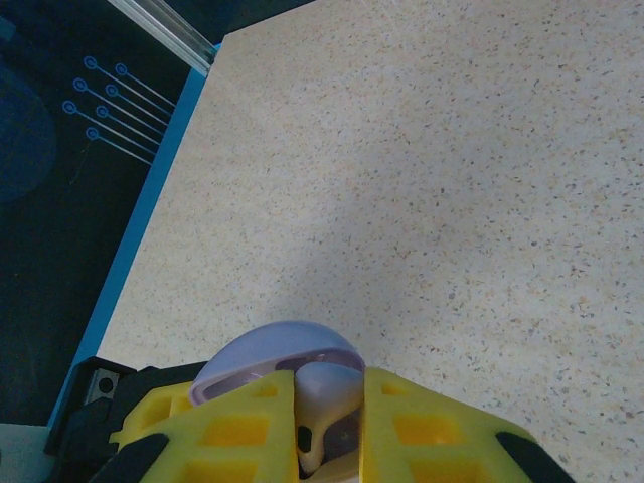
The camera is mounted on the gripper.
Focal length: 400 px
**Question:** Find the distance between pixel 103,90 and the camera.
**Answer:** around 0.59 meters

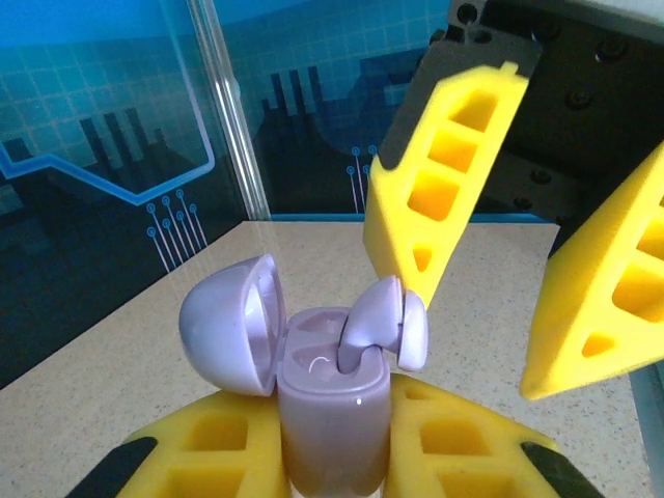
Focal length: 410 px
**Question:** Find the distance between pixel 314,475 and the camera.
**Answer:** around 0.06 meters

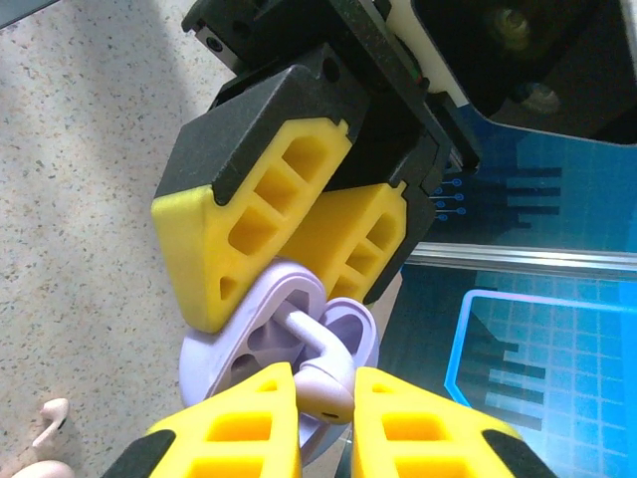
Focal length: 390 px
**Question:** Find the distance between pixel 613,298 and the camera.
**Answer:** around 0.70 meters

